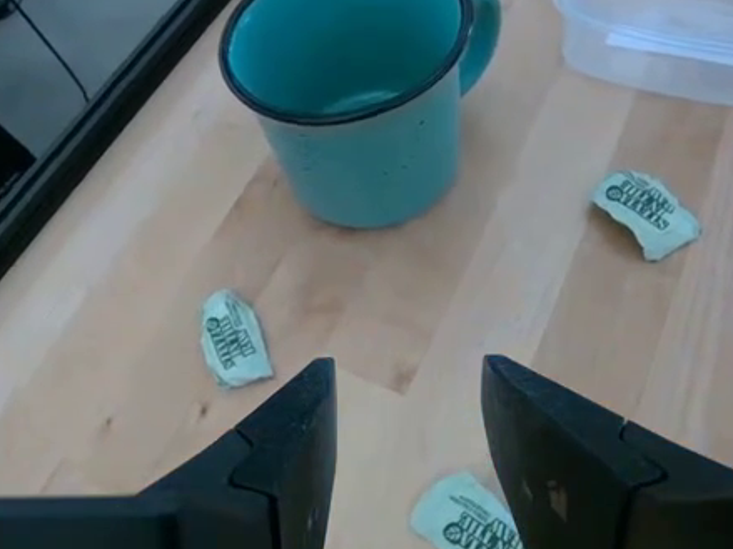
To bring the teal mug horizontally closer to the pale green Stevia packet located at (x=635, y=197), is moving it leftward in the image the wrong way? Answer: yes
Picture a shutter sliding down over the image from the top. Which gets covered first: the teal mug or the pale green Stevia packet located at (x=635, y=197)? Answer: the teal mug
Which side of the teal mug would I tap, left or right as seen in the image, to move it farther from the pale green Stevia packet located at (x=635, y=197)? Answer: right
